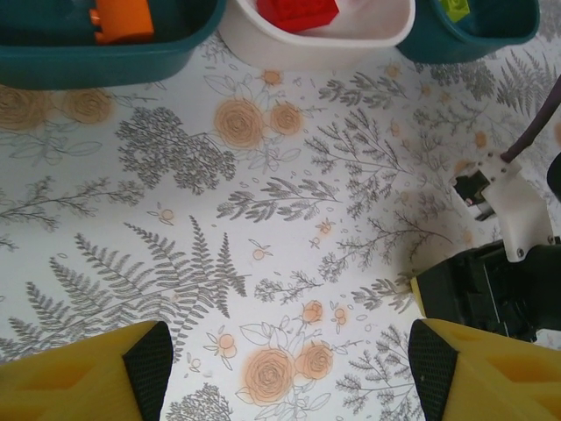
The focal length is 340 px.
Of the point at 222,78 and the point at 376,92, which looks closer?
the point at 222,78

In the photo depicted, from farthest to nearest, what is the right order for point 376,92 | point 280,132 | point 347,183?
point 376,92 > point 347,183 > point 280,132

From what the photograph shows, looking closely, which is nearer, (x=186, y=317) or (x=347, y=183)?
(x=186, y=317)

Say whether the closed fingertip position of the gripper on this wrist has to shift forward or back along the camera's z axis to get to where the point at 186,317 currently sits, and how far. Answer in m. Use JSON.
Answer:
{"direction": "forward", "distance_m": 0.142}

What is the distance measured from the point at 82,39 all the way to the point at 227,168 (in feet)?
0.425

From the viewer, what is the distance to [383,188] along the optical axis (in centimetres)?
32.3

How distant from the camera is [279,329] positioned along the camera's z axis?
26.2 centimetres

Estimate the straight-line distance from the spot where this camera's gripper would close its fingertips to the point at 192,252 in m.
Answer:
0.164

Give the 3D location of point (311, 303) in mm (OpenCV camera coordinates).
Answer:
(23, 75, 277)

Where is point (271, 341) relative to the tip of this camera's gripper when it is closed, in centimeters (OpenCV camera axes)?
(-1.1, 6.5, 16.5)

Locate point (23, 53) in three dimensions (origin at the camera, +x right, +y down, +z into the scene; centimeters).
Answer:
(-12.1, -7.3, 15.7)

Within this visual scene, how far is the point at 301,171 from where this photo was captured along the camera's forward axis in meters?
0.289

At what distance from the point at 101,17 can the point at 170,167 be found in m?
0.104

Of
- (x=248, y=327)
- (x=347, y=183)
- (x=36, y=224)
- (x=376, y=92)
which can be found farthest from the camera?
(x=376, y=92)

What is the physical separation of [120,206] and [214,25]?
0.129 meters

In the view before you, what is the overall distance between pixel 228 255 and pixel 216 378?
0.283 ft

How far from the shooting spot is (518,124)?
1.403 feet

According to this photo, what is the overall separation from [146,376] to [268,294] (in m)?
0.186

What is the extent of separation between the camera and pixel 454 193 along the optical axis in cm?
36.3

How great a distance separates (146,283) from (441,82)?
1.184 ft

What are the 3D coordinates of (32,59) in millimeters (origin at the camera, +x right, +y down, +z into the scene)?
(-119, -72, 161)

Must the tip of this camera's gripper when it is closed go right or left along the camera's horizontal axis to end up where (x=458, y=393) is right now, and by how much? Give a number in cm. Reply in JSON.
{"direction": "right", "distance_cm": 3.4}

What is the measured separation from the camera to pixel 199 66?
26.3 cm

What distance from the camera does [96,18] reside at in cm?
22.1

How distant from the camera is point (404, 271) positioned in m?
0.320

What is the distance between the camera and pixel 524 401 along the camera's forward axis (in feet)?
0.177

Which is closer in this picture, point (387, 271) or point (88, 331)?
point (88, 331)
